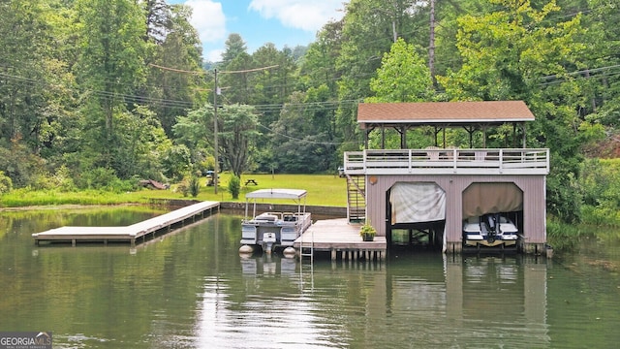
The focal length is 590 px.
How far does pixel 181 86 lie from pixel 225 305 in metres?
59.7

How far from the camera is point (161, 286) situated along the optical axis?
18.3 meters

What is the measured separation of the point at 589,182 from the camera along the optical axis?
1334 inches

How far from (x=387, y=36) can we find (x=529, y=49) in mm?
28323

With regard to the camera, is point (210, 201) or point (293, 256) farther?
point (210, 201)

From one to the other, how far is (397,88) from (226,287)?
23.4 meters

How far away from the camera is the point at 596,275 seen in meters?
19.5

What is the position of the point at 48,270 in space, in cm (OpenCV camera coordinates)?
(-907, 335, 2039)

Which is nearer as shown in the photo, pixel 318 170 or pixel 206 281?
pixel 206 281

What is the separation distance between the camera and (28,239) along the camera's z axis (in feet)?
88.6

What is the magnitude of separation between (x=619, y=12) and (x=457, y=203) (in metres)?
25.8

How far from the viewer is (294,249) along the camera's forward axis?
22.9m

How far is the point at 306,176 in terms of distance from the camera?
67.1 meters

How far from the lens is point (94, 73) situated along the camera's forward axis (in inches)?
2136

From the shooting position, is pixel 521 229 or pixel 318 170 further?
pixel 318 170

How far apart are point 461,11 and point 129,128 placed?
1259 inches

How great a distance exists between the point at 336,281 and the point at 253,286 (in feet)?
8.90

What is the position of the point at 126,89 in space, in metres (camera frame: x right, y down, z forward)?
(-17.82, -8.23, 56.97)

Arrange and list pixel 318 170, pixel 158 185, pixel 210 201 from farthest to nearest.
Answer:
pixel 318 170, pixel 158 185, pixel 210 201

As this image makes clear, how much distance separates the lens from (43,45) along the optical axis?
171ft

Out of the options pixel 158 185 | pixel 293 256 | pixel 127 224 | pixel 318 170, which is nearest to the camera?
pixel 293 256

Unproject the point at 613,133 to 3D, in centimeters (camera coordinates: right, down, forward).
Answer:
(2409, -327, 4656)

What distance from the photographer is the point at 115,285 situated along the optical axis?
60.2 feet
